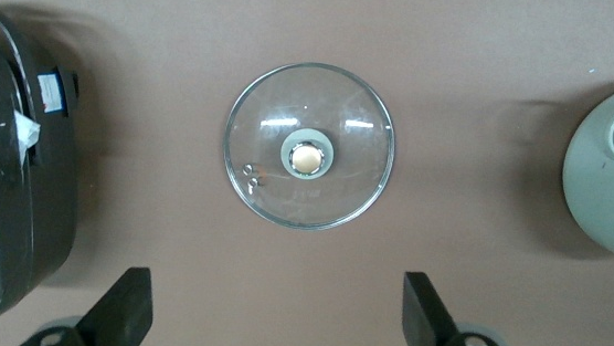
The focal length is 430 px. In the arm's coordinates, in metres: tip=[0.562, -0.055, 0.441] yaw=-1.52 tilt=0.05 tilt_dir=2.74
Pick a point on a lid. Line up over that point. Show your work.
Lid: at (308, 145)
Spot straight below the gripper: (304, 137)
Gap right in the picture ~ 0.006 m
Gap up in the picture ~ -0.009 m
Picture right, in the arm's axes = (cos(yaw), sin(yaw)) = (cos(-1.52), sin(-1.52)) = (0.051, -0.999)
Picture up, in the arm's axes = (-sin(yaw), cos(yaw)) = (0.999, 0.051)
Move = gap right * picture right + gap up * picture up = 0.006 * (0.051, -0.999) + (-0.009) * (0.999, 0.051) = (-0.009, -0.006) m
New position = tip + move = (0.562, -0.055) + (-0.009, -0.006) = (0.553, -0.061) m
Length of the move = sqrt((-0.009)**2 + (-0.006)**2) = 0.011 m
Lined up to begin with (within 0.02 m)? 0.011 < 0.02, so yes
